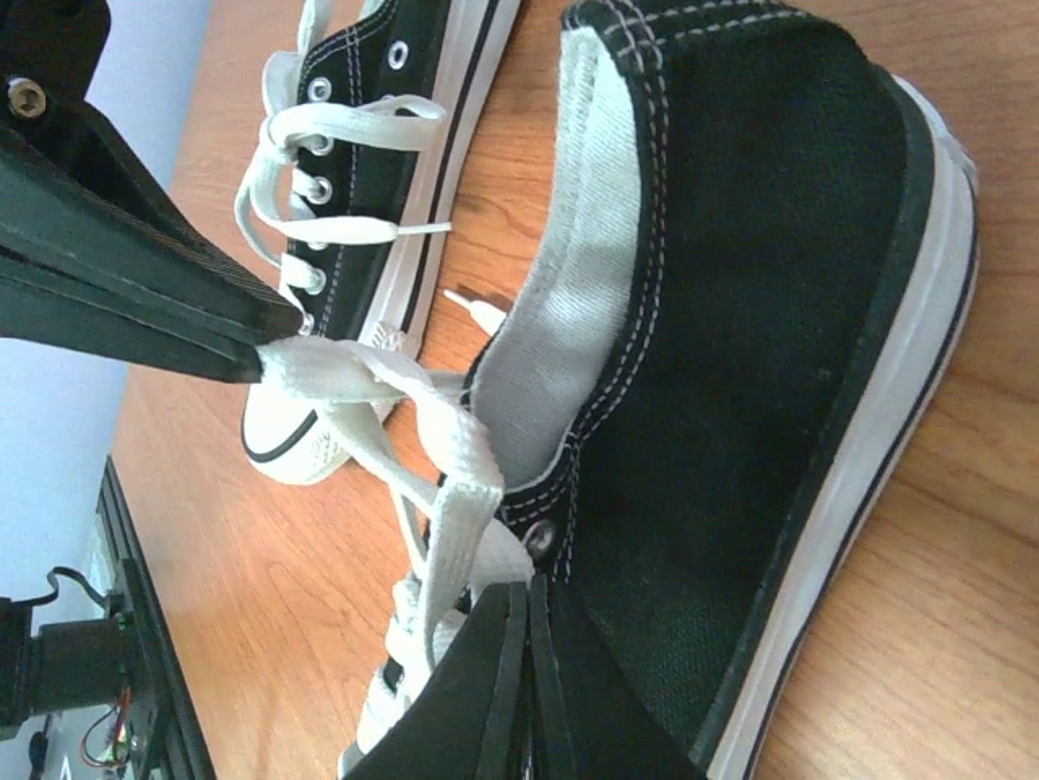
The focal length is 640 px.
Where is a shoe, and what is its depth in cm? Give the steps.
Pixel: (374, 106)
Edges: (264, 125), (457, 180)
Size in pixels = sqrt((457 - 264)^2 + (180 - 125)^2) = 201 px
Actual size: about 6.8 cm
Distance = focal length * actual size / size in pixels = 640 * 6.8 / 201 = 21.7 cm
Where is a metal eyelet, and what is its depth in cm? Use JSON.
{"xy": [398, 52], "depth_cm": 21.3}
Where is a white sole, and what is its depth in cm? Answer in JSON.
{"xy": [911, 366], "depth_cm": 10.1}
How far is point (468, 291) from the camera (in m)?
0.23
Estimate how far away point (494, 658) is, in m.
0.07
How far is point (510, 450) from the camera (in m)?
0.12
